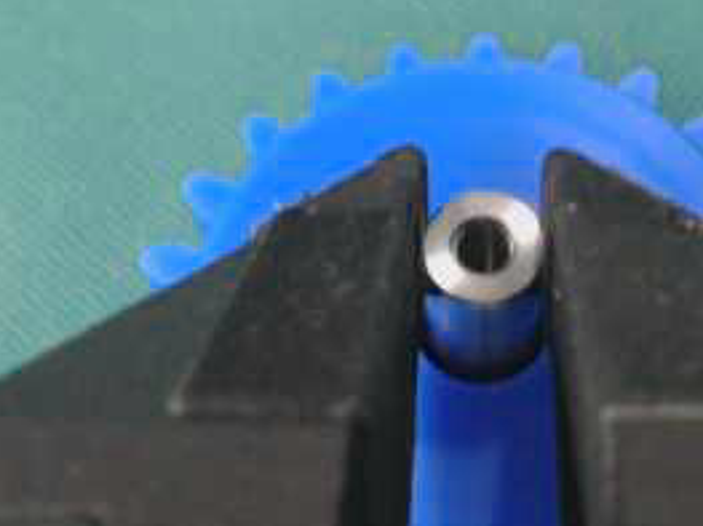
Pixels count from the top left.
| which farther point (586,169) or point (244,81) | point (244,81) |
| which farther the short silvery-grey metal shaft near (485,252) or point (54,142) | point (54,142) |
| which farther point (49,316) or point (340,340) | point (49,316) |
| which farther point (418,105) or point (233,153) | point (233,153) |
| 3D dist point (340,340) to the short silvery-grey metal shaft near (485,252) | 0.043 m |
